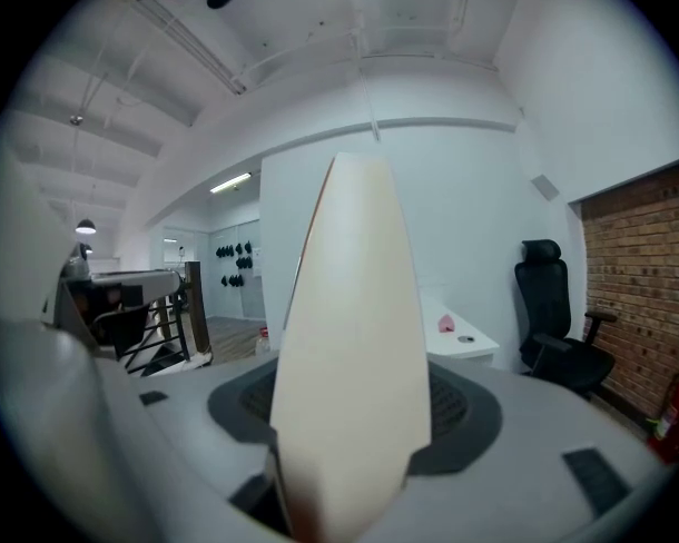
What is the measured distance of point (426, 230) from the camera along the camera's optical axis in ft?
3.305

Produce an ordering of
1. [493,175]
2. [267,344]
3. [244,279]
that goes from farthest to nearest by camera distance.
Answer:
[244,279]
[267,344]
[493,175]

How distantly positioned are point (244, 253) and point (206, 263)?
5.145 feet

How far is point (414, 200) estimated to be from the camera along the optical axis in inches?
40.17

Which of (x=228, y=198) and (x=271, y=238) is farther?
(x=228, y=198)

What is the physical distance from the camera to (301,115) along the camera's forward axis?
1.180 meters

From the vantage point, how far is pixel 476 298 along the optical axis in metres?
0.926

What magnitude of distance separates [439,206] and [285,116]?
161.2cm

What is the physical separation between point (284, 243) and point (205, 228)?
4535 mm

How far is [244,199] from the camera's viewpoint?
12.291ft

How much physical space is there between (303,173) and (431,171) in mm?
976

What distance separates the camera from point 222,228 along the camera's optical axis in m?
4.046

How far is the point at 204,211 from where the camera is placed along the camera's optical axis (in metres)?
3.975

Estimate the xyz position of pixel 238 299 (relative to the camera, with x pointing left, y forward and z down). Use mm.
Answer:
(2574, 3946, 732)

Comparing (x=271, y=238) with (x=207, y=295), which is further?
(x=207, y=295)

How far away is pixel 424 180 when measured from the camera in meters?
0.995

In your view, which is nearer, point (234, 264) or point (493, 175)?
point (493, 175)

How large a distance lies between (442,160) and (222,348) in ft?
11.592

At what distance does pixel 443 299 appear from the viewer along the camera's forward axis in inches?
38.96

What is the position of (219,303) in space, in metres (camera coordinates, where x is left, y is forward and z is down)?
(3.359, 4.167, 0.901)

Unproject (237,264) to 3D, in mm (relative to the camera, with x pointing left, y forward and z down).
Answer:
(2562, 3894, -171)

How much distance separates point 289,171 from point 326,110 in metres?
0.649

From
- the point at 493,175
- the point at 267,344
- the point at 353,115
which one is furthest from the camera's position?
the point at 267,344
